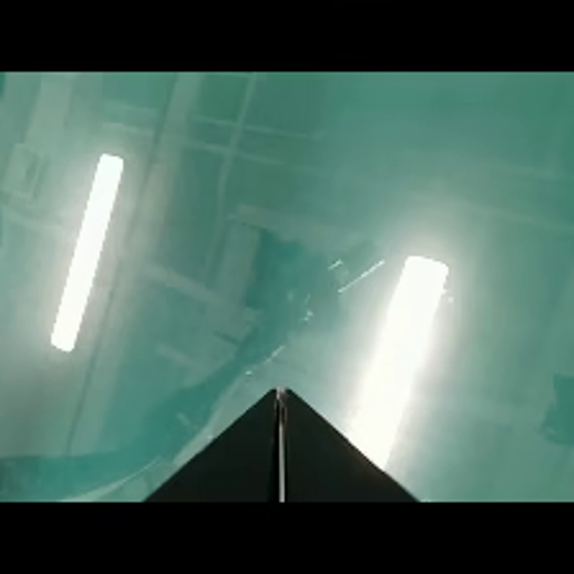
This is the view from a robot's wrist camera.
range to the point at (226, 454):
12.1 centimetres.
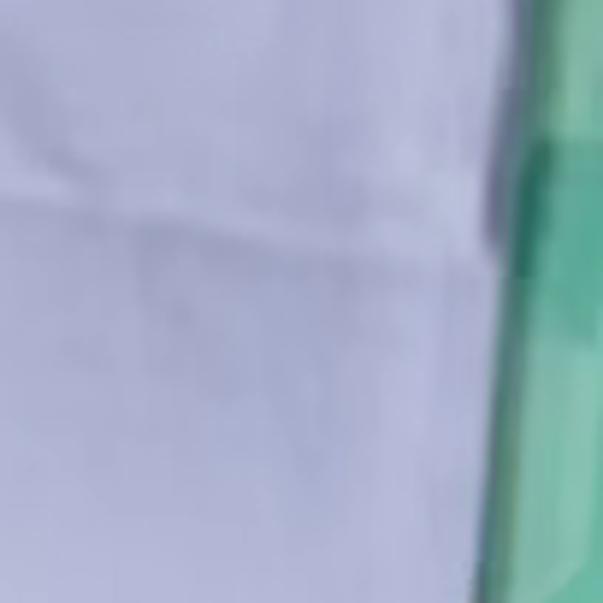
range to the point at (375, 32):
24.1 centimetres.
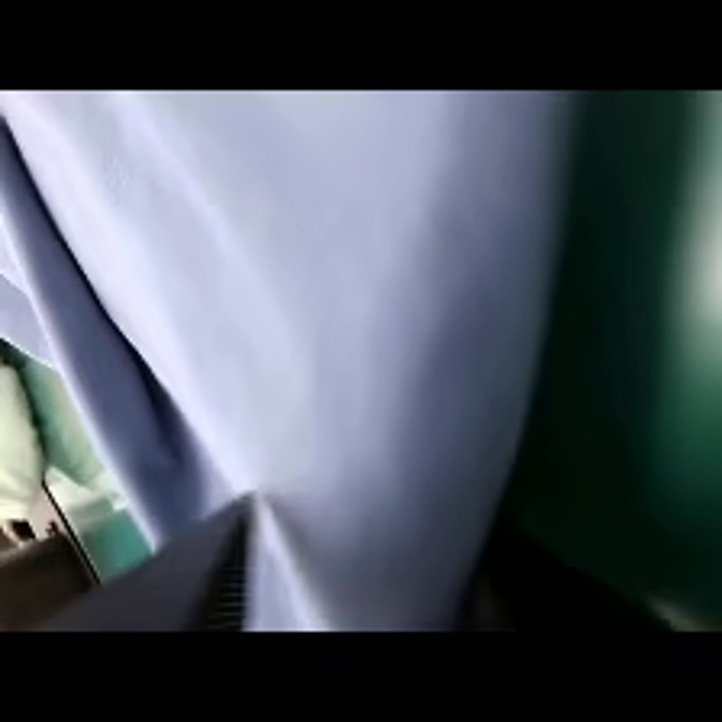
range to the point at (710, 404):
8.6 centimetres.
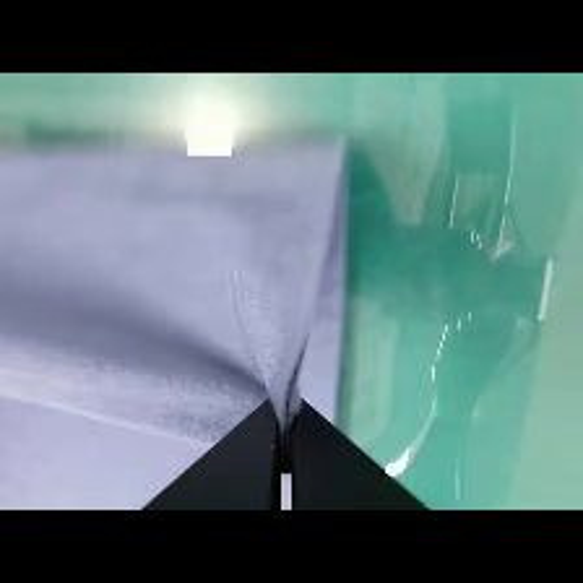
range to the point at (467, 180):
21.3 centimetres.
